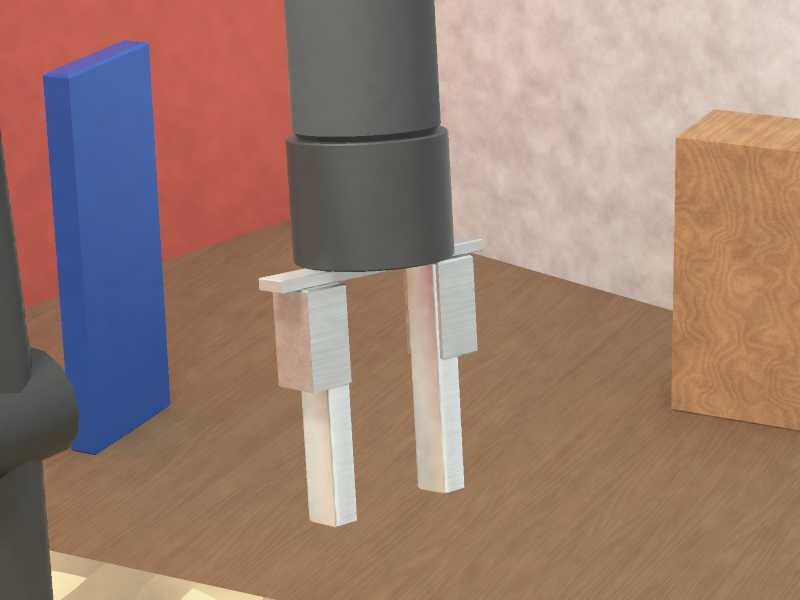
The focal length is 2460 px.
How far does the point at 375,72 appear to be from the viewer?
1.122m

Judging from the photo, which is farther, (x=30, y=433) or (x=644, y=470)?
(x=644, y=470)

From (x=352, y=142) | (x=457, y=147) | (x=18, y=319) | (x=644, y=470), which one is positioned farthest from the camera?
(x=457, y=147)

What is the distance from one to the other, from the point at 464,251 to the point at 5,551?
0.356 m

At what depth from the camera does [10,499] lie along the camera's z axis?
54.26 inches

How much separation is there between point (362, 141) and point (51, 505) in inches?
106.95

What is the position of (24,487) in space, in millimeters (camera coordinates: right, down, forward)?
(-211, 105, 1381)

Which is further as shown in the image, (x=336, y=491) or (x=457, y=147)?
(x=457, y=147)

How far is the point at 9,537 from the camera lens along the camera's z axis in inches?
54.56

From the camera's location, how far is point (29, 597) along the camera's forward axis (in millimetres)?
1404

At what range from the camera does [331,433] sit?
3.778ft

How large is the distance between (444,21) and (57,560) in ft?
10.480

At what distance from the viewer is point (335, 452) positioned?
1.153 metres

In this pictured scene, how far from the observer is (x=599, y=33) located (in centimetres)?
444.9

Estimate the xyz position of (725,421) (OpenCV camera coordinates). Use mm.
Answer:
(532, 199, 4015)

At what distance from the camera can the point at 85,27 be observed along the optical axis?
4.552 metres

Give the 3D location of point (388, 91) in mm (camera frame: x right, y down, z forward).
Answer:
(-5, -95, 1125)

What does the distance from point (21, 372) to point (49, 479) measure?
8.299 ft

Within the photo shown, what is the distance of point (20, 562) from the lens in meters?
1.393

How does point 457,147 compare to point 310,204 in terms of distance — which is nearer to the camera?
point 310,204

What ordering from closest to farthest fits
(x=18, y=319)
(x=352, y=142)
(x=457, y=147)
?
(x=352, y=142) < (x=18, y=319) < (x=457, y=147)

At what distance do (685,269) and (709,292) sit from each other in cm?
5.3

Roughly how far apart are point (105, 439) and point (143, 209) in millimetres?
376
